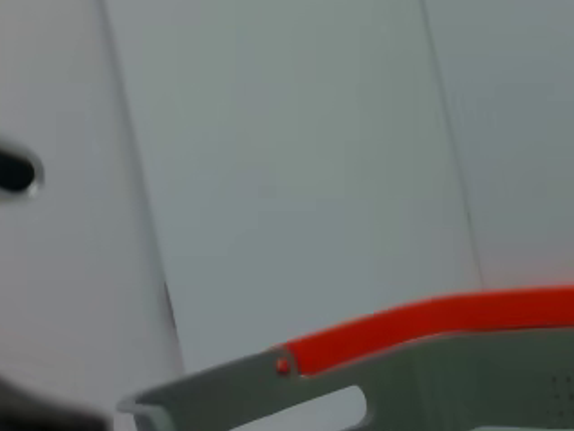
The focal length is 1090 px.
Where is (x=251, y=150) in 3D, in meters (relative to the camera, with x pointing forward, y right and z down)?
(0.897, -0.029, -0.053)

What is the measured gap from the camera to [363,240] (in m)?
0.81

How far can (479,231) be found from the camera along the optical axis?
72.3 centimetres

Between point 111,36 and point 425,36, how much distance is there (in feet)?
1.26

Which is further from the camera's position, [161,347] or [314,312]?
[161,347]

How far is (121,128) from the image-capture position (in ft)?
3.34

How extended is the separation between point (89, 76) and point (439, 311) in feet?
1.46

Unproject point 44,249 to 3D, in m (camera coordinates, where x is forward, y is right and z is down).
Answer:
(0.975, -0.213, 0.030)

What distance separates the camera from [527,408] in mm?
676

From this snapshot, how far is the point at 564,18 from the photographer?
0.64m

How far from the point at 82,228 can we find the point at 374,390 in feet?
1.29

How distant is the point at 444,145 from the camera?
733 mm

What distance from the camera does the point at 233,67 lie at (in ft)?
2.94

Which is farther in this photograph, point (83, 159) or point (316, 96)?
point (83, 159)

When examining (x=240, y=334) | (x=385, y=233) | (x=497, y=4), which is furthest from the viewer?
(x=240, y=334)

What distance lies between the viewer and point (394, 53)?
0.76 m

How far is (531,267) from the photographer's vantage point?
69.3 cm

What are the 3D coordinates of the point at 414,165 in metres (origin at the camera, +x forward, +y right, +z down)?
(0.759, 0.089, -0.035)

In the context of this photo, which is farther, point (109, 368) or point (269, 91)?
point (109, 368)

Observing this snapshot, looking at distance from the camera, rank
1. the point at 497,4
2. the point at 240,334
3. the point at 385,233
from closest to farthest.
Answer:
the point at 497,4, the point at 385,233, the point at 240,334

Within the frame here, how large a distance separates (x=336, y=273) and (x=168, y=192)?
0.728ft

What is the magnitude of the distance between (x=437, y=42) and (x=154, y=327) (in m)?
0.44

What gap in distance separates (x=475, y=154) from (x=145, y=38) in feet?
1.26
